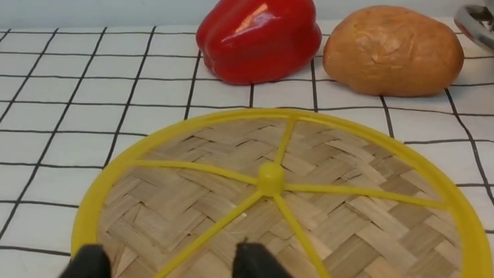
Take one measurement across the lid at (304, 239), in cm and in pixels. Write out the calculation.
Real span: about 22.2 cm
Edge pixels: (71, 239), (488, 239)
Span in pixels = 488 - 71 = 417 px
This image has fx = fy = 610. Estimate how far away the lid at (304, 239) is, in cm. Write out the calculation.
Depth = focal length * real span / span in pixels = 610 * 22.2 / 417 = 32.5 cm
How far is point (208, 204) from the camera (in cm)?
35.5
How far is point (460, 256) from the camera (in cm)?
31.0
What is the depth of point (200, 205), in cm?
35.5
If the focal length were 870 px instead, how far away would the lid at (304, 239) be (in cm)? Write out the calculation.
Depth = focal length * real span / span in pixels = 870 * 22.2 / 417 = 46.3 cm
